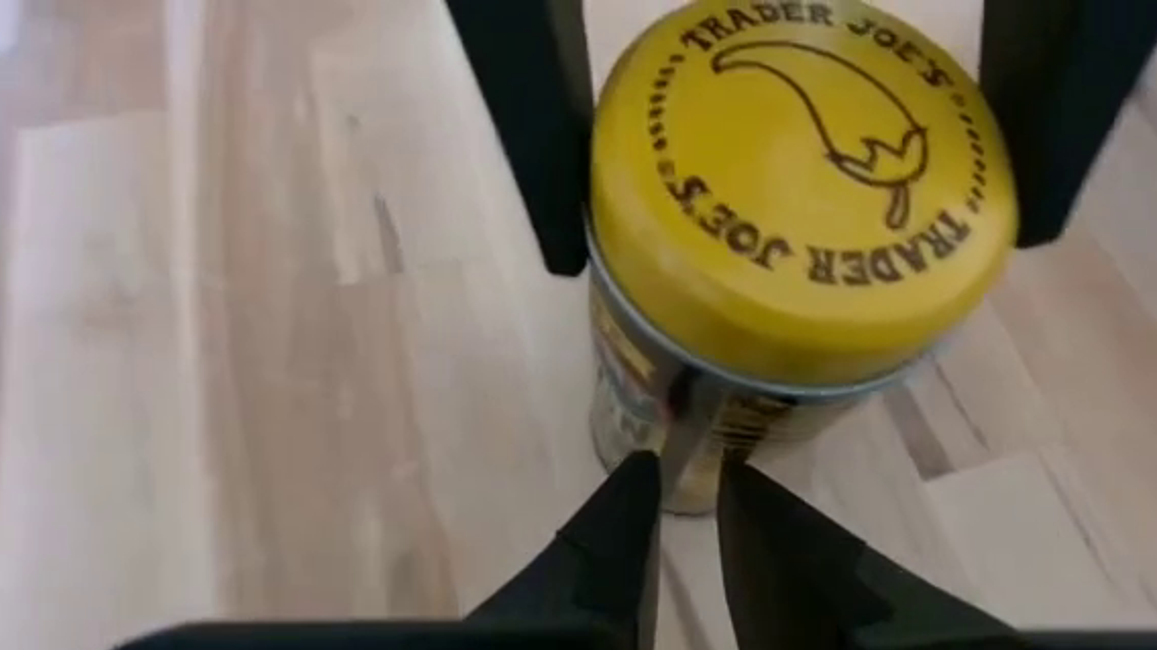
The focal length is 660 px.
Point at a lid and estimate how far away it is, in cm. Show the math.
Pixel: (803, 186)
Endpoints: (591, 193), (1013, 193)
Span in pixels = 1013 - 591 = 422 px
Real span ≈ 4.5 cm
Distance from the camera = focal length × real span / span in pixels = 660 × 4.5 / 422 = 7.0 cm
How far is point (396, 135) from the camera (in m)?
0.207
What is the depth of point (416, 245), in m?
0.192
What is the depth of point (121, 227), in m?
0.190
